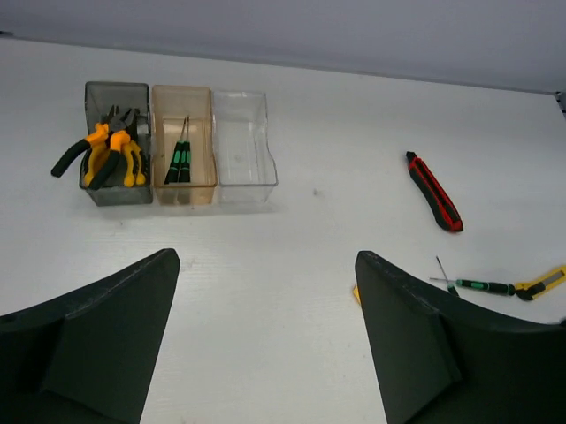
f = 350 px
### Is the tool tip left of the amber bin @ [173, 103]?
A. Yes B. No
B.

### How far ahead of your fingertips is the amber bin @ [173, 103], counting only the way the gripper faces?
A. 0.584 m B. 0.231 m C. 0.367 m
C.

